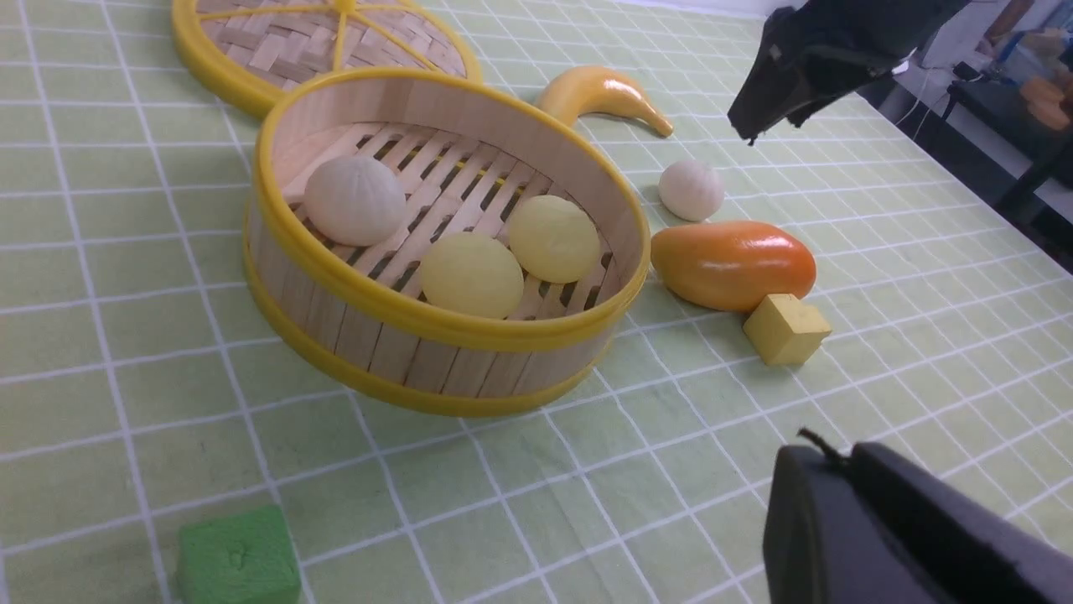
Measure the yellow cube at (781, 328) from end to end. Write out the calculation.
Real size ≈ 4.8 cm
Endpoints: (757, 308), (812, 353)
Apparent size = sqrt((812 - 757)^2 + (353 - 308)^2) = 71 px
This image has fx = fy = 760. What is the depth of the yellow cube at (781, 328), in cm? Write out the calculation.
Depth = focal length * real size / apparent size = 760 * 4.8 / 71 = 51.4 cm
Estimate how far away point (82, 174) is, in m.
0.408
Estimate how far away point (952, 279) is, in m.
0.726
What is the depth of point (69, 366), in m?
0.330
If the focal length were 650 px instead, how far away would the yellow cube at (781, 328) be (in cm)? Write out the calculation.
Depth = focal length * real size / apparent size = 650 * 4.8 / 71 = 43.9 cm
